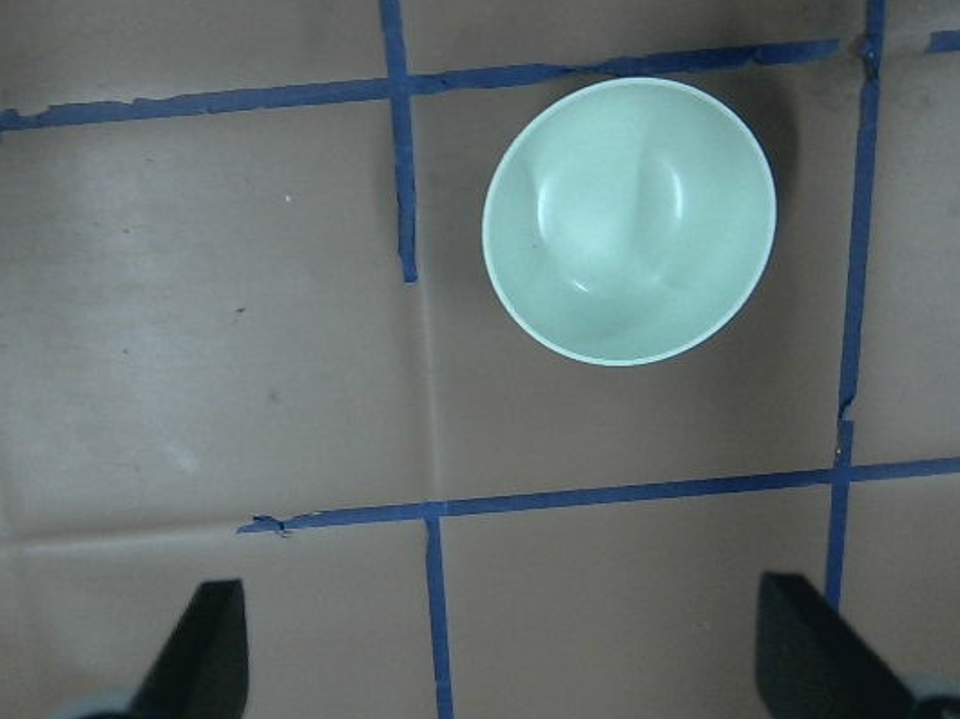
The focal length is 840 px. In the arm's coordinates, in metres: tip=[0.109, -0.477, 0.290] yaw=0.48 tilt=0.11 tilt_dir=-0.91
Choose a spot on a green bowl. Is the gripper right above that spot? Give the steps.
Green bowl: at (631, 210)
Going straight down, the gripper lands at: (447, 283)
Error right in the picture ≈ 0.095 m
Error up in the picture ≈ 0.037 m
Picture right, in the arm's axes = (cos(yaw), sin(yaw)) = (cos(0.48), sin(0.48)) = (0.887, 0.462)
Picture up, in the arm's axes = (-sin(yaw), cos(yaw)) = (-0.462, 0.887)
Move = error right × picture right + error up × picture up = 0.095 × (0.887, 0.462) + 0.037 × (-0.462, 0.887) = (0.067, 0.077) m
Goal = tip + move = (0.109, -0.477) + (0.067, 0.077) = (0.176, -0.400) m
Distance to move = √(0.067² + 0.077²) = 0.102 m
Lined up (within 0.02 m)? 0.102 ≥ 0.02, so no
